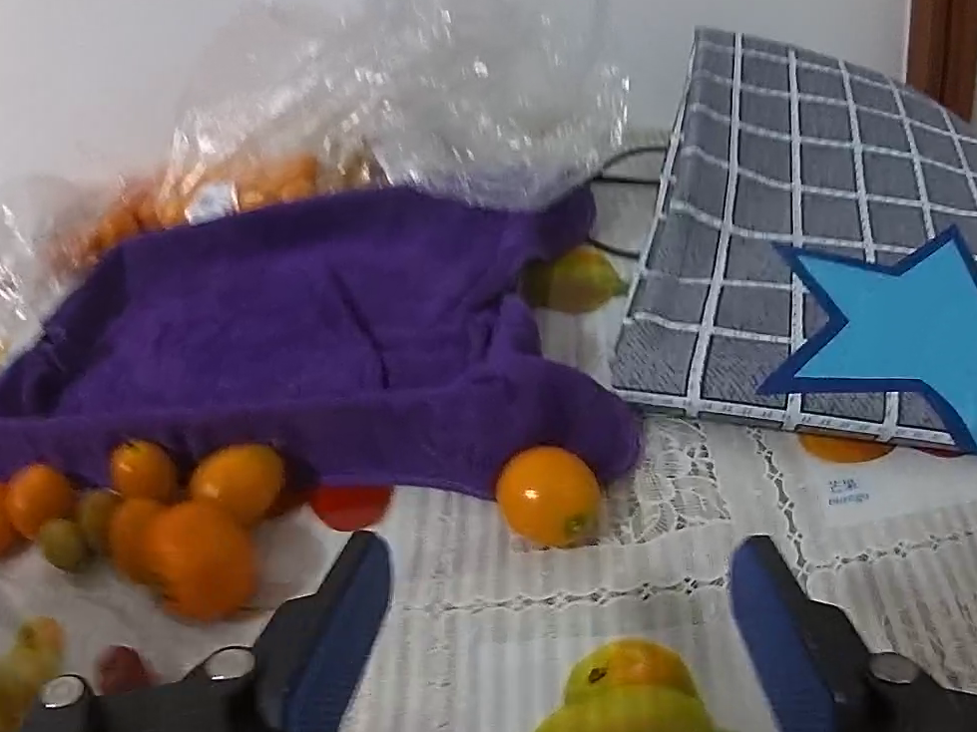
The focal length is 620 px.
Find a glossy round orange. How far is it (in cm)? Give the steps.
Position in the image: (549, 496)
Opposite edges: (496, 482), (599, 508)
Span in the image = √((599 − 496)² + (508 − 482)²) = 106 px
True span ≈ 3.6 cm
Depth = focal length × true span ÷ span in the image = 620 × 3.6 ÷ 106 = 21.1 cm
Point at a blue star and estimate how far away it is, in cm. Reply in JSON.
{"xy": [921, 324], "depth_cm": 24.2}
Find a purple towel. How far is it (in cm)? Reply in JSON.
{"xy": [360, 333], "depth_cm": 29.5}
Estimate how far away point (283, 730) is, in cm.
6.3
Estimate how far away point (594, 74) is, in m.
0.329
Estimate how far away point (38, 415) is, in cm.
27.7
